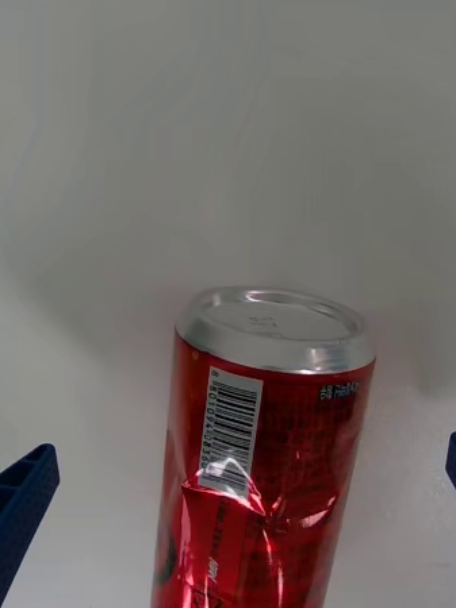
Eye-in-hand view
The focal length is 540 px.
[request] Give the 3D distance separating the spot at pixel x=418, y=354 and the spot at pixel x=286, y=416. Reply in plain English.
[reply] Somewhere around 5.9 centimeters.
[request] Say how far the spot at pixel x=71, y=488 is from the spot at pixel x=27, y=239. Reply in plain English.
[reply] I get 9.6 centimeters.
[request] camera to the spot at pixel x=287, y=264 distance pls
Reply in plain English.
[reply] 16.0 centimeters or so.
[request] Distance of the spot at pixel x=27, y=239 from camera < 40 centimeters? Answer yes or no.
[reply] Yes
[request] Between the spot at pixel x=418, y=354 and the spot at pixel x=286, y=416, which is further from where the shot was taken? Reply in plain English.
[reply] It would be the spot at pixel x=418, y=354.
[request] Is the gap between the camera and the spot at pixel x=168, y=477 smaller than 30 centimeters? Answer yes or no.
[reply] Yes
[request] depth from camera for the spot at pixel x=27, y=312
Reply in plain English.
[reply] It's about 19.1 centimeters away.
